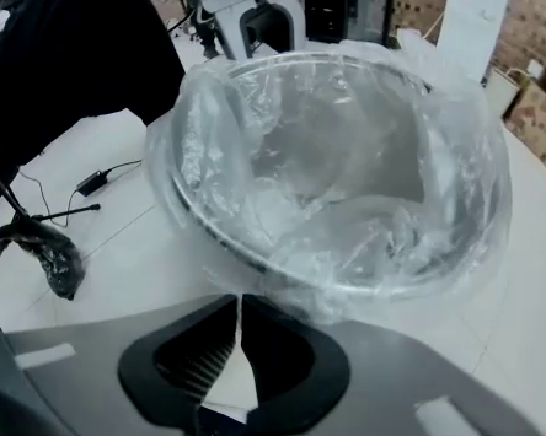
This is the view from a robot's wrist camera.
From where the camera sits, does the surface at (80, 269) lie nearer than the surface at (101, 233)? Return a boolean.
true
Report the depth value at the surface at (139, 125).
66.7 cm
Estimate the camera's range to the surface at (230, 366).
27.7 cm
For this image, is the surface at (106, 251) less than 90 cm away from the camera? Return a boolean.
true
